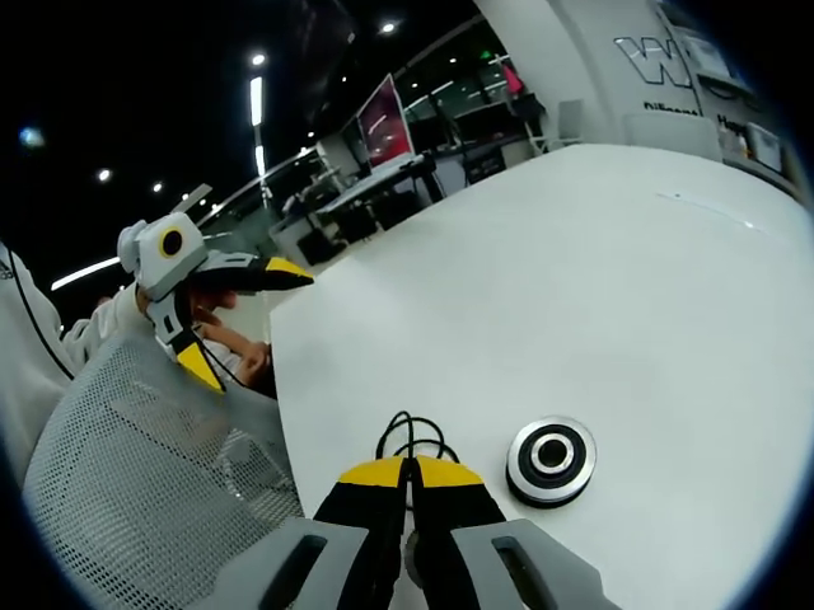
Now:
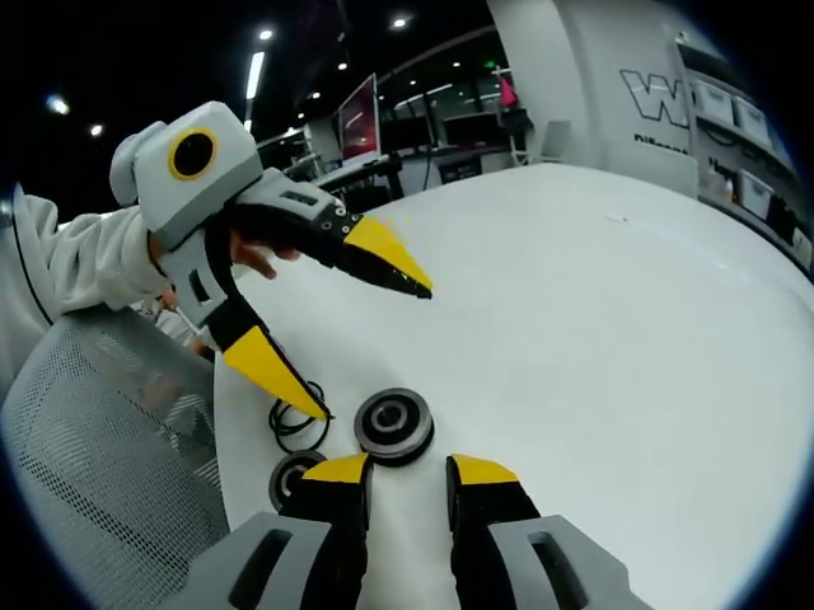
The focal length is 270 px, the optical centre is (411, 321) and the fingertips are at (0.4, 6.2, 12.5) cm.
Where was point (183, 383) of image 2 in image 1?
[230, 420]
